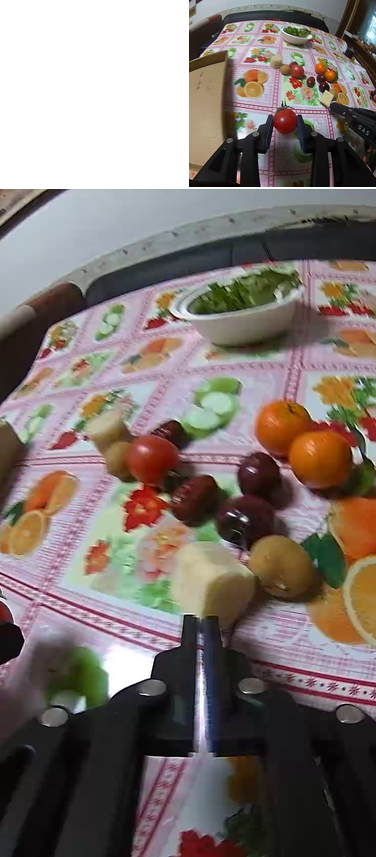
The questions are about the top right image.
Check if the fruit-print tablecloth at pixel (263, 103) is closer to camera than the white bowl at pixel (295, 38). Yes.
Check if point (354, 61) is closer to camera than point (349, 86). No.
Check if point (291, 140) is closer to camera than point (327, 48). Yes.
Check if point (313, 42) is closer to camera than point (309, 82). No.
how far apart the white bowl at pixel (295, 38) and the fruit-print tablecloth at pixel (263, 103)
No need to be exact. 274 mm.
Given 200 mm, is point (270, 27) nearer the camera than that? No.
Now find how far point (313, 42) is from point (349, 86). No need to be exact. 291 mm.
